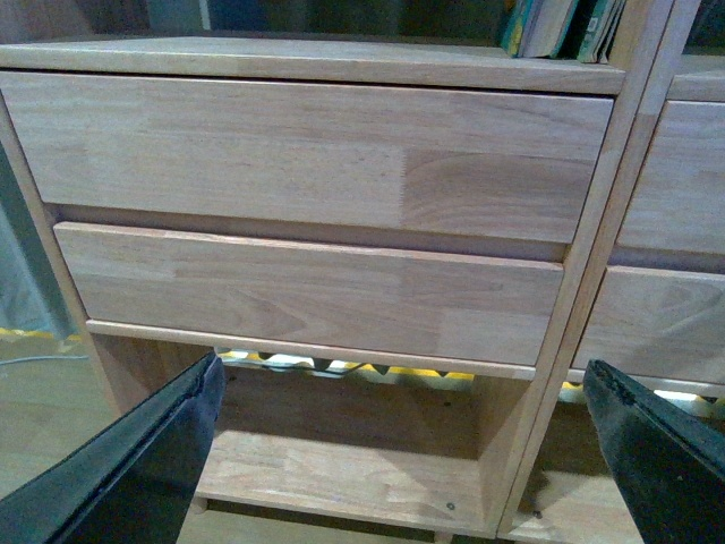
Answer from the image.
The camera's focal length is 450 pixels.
Input: Estimate how much forward motion is left before the fingertips draw even with the drawers located at [318, 158].
A. 1.177 m
B. 0.333 m
C. 0.627 m
D. 2.212 m
Output: B.
Input: Is the drawers located at [318, 158] left or right of the gripper, and by how much?
A. 0.047 m to the left
B. 0.047 m to the right
Output: A.
